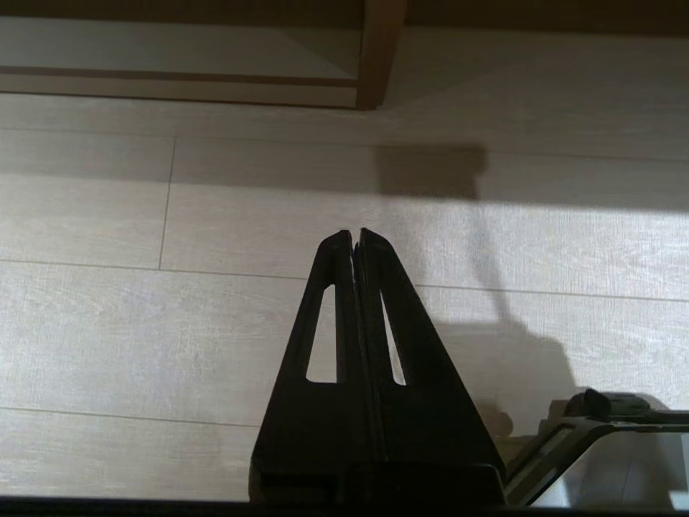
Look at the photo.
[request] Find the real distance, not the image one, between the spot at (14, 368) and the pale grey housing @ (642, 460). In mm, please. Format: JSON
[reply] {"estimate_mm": 712}
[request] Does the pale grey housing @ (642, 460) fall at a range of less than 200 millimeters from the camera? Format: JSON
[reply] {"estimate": false}
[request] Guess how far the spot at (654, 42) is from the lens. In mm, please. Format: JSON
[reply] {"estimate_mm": 703}
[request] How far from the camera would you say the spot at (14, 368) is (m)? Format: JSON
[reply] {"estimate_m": 0.600}
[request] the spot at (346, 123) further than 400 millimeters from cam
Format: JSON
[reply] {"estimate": true}
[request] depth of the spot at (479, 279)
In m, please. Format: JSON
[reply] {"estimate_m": 0.640}
